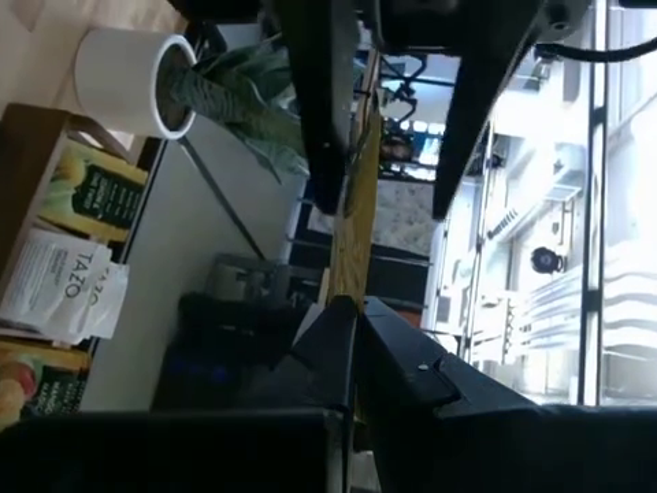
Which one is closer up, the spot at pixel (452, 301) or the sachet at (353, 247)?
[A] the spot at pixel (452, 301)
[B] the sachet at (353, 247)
[B]
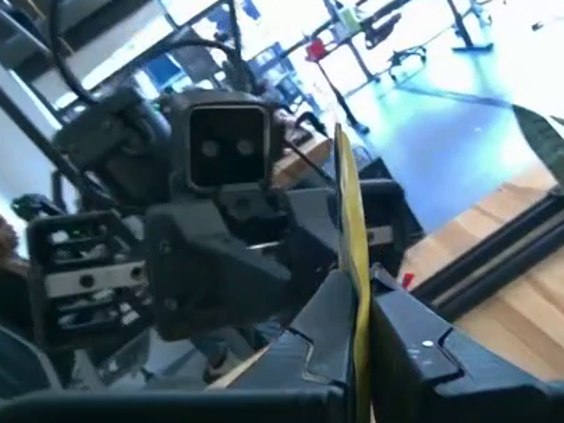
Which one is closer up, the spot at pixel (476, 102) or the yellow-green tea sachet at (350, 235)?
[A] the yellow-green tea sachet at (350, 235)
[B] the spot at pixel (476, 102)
[A]
